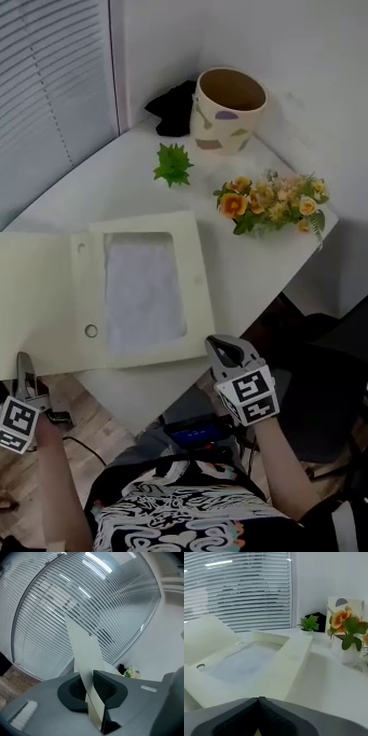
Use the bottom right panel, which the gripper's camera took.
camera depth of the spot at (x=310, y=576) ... 55.3 centimeters
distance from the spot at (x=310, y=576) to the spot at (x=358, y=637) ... 49.3 centimeters
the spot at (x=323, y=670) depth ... 26.3 centimeters
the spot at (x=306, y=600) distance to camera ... 60.1 centimeters
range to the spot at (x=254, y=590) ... 56.4 centimeters
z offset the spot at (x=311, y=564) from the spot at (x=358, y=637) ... 29.6 centimeters
